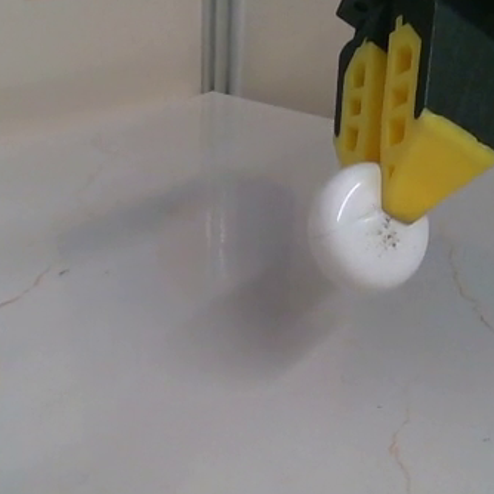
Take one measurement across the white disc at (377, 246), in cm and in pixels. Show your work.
Actual span ≈ 4.6 cm
Edge pixels: (323, 190), (408, 277)
Span in pixels = √((408 − 323)² + (277 − 190)²) = 122 px
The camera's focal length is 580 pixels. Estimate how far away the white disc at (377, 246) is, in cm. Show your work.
Depth = focal length × actual span / span in pixels = 580 × 4.6 / 122 = 21.9 cm
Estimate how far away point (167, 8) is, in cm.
66.5
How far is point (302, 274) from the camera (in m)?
0.351
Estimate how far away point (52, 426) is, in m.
0.238
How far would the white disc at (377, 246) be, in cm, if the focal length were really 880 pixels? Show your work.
Depth = focal length × actual span / span in pixels = 880 × 4.6 / 122 = 33.2 cm
